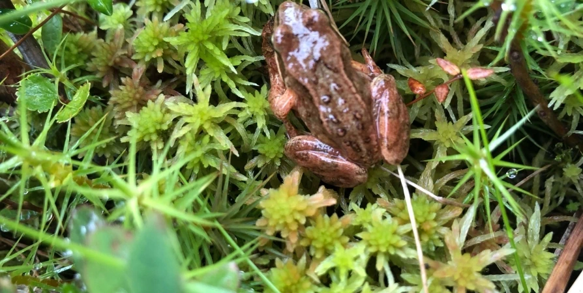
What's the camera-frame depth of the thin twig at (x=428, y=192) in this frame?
11.0 centimeters

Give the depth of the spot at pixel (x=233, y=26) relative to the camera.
12.0 centimeters

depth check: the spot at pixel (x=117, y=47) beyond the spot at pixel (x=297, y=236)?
yes

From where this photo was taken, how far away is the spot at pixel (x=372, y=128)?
11.7 centimeters

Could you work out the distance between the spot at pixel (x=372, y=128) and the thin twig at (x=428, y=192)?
2.0 centimeters

